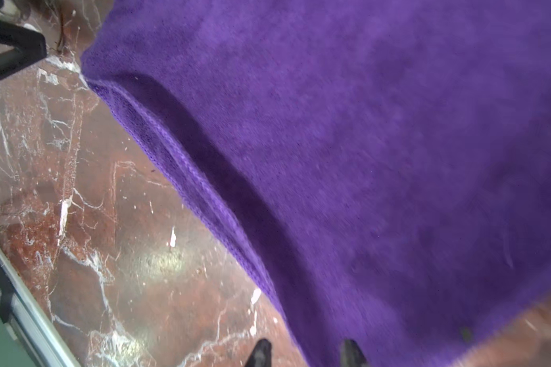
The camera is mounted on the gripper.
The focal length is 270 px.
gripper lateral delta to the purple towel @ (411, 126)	Right by 4.8 centimeters.
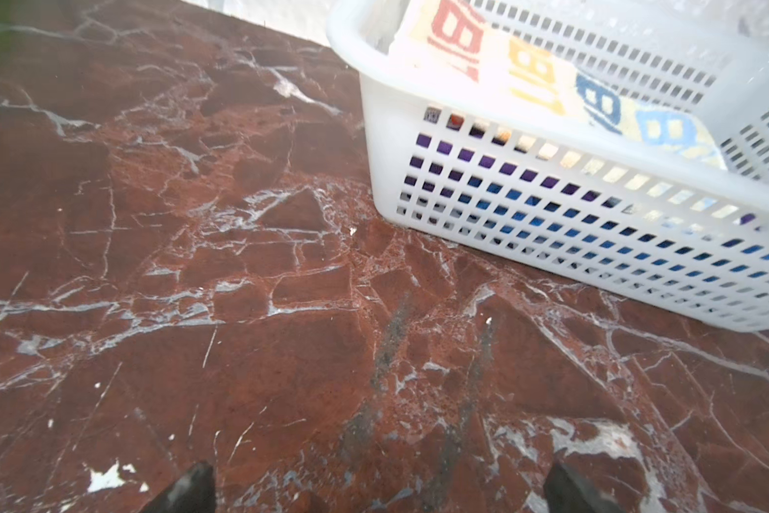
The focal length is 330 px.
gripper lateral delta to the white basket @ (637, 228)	Right by 13.7 centimeters.
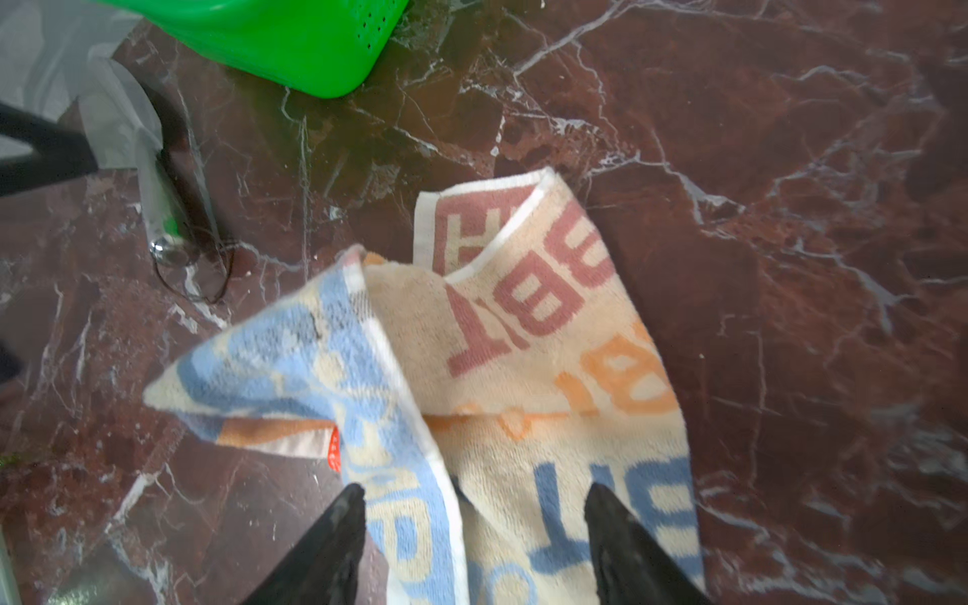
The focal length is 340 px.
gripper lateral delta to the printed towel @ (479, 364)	Right by 0.5 centimeters.
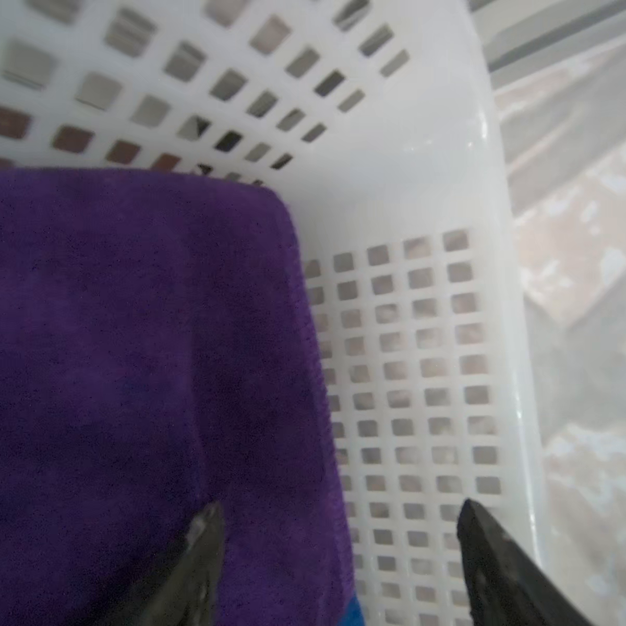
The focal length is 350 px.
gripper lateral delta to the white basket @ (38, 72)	Left by 5.2 centimeters.
